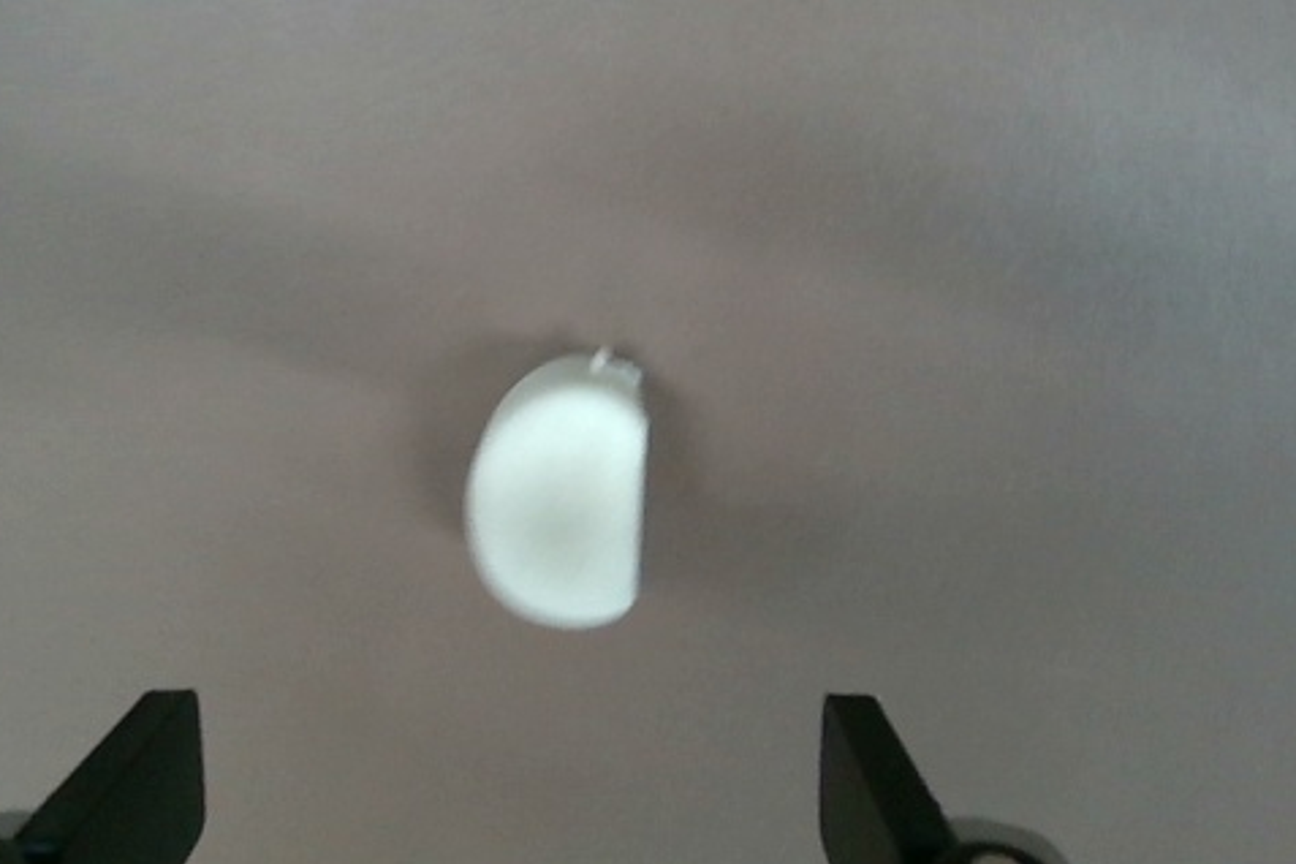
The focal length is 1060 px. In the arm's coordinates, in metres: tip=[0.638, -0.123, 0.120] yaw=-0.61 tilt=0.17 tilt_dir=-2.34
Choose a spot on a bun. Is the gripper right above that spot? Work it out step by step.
Bun: pixel (563, 501)
Where the gripper would land: (542, 526)
Offset right in the picture: about 0.005 m
Offset up in the picture: about 0.006 m
Picture right, in the arm's axes = (cos(yaw), sin(yaw)) = (cos(-0.61), sin(-0.61)) = (0.820, -0.573)
Picture up, in the arm's axes = (-sin(yaw), cos(yaw)) = (0.573, 0.820)
Move = offset right * picture right + offset up * picture up = 0.005 * (0.820, -0.573) + 0.006 * (0.573, 0.820) = (0.008, 0.002) m
Target = tip + move = (0.638, -0.123) + (0.008, 0.002) = (0.646, -0.121) m
Length of the move = sqrt(0.008^2 + 0.002^2) = 0.008 m
Lined up (within 0.02 m)? 0.008 < 0.02, so yes
